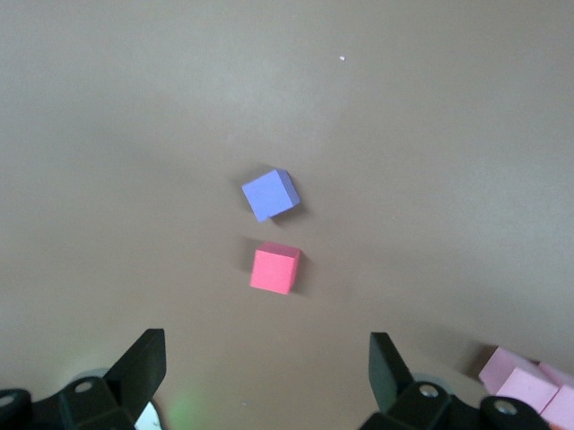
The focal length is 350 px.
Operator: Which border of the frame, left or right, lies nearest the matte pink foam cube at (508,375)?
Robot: Right
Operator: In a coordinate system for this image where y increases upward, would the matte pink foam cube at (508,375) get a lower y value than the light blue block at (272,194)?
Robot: Yes
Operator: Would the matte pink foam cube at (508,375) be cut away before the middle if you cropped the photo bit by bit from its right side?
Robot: Yes
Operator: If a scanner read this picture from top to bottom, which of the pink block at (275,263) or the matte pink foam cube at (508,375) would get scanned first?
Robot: The pink block
